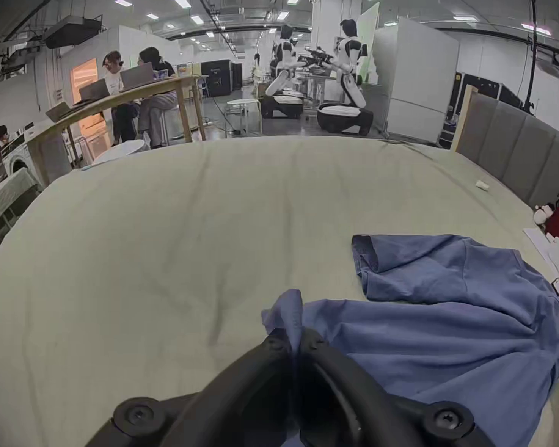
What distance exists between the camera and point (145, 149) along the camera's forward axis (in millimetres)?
947

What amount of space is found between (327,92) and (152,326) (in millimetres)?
3824

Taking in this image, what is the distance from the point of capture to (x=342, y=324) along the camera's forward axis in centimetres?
16.5

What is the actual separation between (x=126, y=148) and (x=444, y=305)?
4.251ft

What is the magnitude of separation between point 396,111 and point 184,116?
258.8 cm

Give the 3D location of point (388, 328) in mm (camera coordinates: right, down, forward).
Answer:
(96, 93, 160)

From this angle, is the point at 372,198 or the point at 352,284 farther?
the point at 372,198

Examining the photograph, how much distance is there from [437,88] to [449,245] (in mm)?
3238

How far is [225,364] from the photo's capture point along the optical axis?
177 millimetres

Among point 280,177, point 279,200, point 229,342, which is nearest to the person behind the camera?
point 229,342

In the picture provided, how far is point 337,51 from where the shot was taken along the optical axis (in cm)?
199.6

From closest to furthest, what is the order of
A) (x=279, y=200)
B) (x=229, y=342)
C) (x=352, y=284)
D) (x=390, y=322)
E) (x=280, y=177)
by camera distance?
(x=390, y=322) < (x=229, y=342) < (x=352, y=284) < (x=279, y=200) < (x=280, y=177)

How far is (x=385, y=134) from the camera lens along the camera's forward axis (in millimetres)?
2599

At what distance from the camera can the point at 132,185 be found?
482mm

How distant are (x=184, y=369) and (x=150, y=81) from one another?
196.9 cm

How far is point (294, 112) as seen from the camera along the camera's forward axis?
3106 mm

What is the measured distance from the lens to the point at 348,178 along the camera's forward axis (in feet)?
1.581

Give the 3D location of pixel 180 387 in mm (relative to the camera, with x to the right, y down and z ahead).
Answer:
(-99, 155, 154)

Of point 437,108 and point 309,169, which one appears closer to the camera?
point 309,169

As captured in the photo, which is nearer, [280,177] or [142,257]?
[142,257]

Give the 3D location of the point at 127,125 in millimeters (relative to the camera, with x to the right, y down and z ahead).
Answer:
(-1578, -1038, 1757)

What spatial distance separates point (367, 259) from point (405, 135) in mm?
3148

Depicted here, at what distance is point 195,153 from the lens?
0.633 metres
